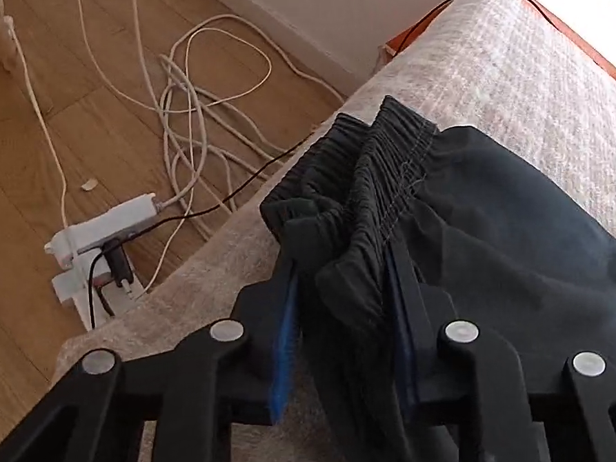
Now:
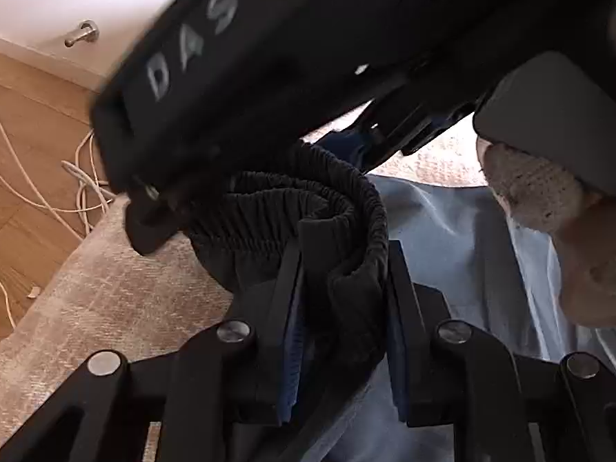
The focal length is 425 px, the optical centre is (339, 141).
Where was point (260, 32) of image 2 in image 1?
moved
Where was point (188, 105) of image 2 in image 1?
moved
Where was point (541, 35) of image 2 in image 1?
moved
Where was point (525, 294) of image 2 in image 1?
out of view
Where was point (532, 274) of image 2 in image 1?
out of view
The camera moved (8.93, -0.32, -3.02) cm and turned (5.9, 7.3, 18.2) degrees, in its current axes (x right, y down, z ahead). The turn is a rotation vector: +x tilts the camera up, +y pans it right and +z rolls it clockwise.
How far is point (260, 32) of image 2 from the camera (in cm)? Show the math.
In image 1: it moved, so can't triangulate
Estimated depth ≈ 6.2 cm
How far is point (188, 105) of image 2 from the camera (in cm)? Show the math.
In image 1: it moved, so can't triangulate
Estimated depth ≈ 6.9 cm
